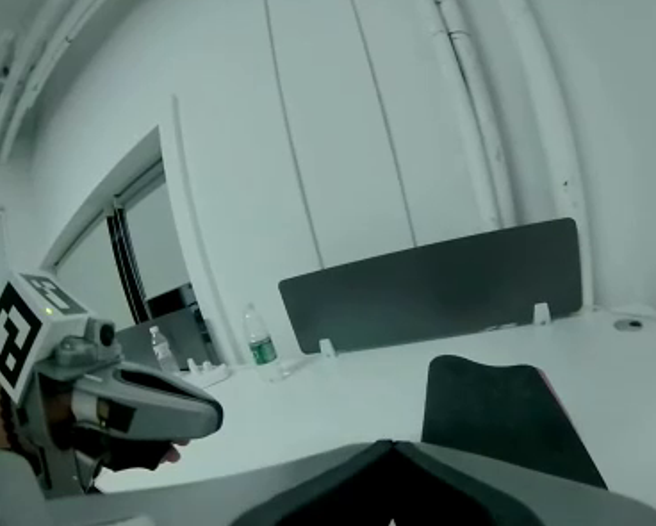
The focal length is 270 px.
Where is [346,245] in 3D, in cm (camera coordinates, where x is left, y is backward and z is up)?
(-5.6, -84.2, 5.6)

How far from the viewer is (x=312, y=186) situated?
862 mm

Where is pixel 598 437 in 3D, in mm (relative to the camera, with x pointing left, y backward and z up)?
(-319, -174, -204)

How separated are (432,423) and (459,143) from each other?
0.708 meters

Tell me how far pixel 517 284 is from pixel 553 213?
252 millimetres

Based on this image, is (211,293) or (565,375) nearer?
(565,375)

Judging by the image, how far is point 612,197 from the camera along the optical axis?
46.5cm

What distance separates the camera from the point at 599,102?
443mm

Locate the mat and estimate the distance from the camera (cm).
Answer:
(503,418), 27.5 cm

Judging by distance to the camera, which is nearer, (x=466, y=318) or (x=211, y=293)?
(x=466, y=318)

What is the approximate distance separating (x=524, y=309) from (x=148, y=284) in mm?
1854

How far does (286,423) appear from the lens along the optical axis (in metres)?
0.489

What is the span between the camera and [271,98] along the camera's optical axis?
2.900 feet

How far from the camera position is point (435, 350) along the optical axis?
59.1cm

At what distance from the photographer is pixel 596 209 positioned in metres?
0.490

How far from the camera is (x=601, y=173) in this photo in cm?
47.5

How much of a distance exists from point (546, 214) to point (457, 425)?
0.632 meters

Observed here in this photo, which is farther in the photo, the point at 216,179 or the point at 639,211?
the point at 216,179
